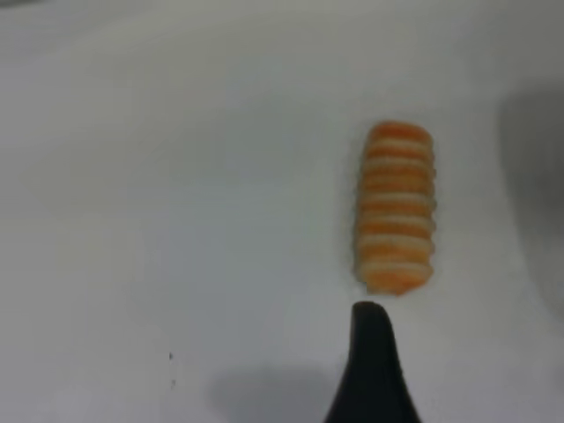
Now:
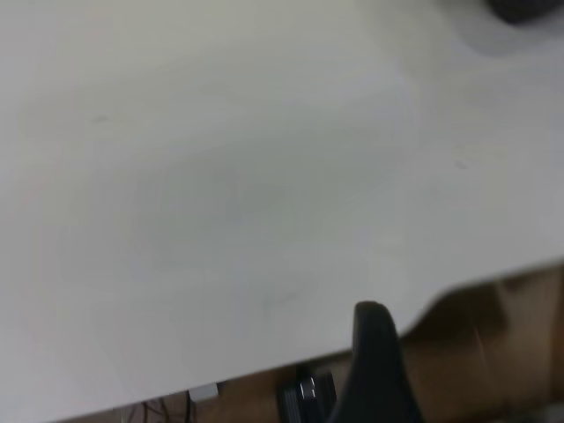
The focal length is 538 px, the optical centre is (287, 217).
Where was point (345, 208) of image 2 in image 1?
out of view
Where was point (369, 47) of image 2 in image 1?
[448, 297]
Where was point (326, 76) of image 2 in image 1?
[401, 326]
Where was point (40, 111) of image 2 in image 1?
[110, 341]
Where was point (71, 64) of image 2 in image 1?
[145, 291]
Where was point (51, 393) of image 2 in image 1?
out of view
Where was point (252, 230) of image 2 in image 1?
out of view
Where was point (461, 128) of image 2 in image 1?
[543, 403]
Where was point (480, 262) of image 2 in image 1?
out of view
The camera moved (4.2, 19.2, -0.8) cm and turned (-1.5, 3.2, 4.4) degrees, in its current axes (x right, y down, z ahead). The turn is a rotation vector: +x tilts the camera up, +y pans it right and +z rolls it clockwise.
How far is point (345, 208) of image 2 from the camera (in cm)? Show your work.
Match in image 1: out of view, so can't triangulate
Depth by eye ≈ 42.8 cm
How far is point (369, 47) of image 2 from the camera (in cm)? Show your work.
Match in image 1: (448, 297)
Lens distortion: small
Without the rotation = (448, 297) rotated by (1.5, -3.2, -4.4) degrees = (420, 270)
Parallax in y = 270 - 47 = 223 px
Pixels from centre = 270 - 217 = 53 px
Depth = (focal length × move down - pixels from centre × move ahead) / parallax = (538 × 19.2 - 53 × (-0.8)) / 223 = (10329.6 - (-42.4)) / 223 = 10372 / 223 = 46.5 cm
